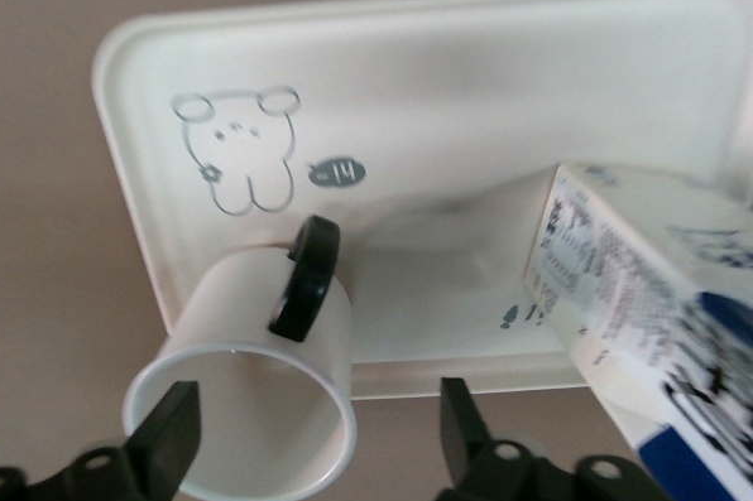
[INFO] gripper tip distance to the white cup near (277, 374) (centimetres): 13
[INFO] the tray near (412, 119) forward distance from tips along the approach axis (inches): 3
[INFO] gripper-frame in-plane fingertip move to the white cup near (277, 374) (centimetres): left 3 / down 4
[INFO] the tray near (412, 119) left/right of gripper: right
